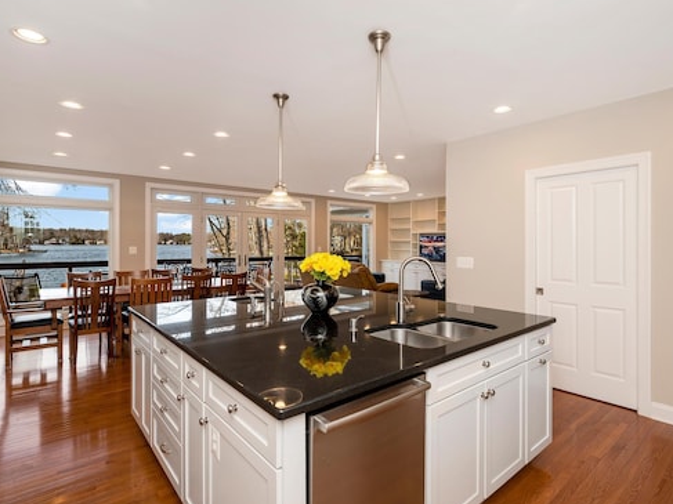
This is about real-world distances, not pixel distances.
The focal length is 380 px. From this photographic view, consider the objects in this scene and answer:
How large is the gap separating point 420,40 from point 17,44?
7.61 ft

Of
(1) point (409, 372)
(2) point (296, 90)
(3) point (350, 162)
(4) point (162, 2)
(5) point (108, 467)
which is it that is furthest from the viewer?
(3) point (350, 162)

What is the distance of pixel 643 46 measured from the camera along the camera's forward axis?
220 centimetres

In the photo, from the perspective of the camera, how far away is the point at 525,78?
2597 mm

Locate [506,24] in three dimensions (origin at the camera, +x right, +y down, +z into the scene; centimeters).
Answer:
(88, -119, 196)

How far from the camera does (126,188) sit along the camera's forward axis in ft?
20.3

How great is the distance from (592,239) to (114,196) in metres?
6.50

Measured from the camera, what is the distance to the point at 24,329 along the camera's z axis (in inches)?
150

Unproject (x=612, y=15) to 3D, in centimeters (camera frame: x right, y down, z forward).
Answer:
(139, -119, 190)

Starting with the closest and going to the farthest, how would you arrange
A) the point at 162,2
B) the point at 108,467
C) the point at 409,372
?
the point at 409,372 → the point at 162,2 → the point at 108,467

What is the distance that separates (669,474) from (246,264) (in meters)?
6.80

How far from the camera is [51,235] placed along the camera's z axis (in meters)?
5.76

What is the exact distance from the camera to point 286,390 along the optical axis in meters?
1.23

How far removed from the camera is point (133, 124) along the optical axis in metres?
3.61

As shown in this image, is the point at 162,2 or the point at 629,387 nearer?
the point at 162,2

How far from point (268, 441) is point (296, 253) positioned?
7.51m

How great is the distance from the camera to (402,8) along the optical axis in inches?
71.7

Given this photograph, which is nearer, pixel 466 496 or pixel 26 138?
pixel 466 496

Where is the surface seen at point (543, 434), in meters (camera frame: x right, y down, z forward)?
(1.22, 1.08, 2.29)

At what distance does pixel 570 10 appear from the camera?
1.85m

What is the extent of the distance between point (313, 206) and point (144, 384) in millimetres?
6663

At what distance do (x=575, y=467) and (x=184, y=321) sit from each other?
95.8 inches

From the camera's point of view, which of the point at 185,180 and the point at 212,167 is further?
the point at 185,180
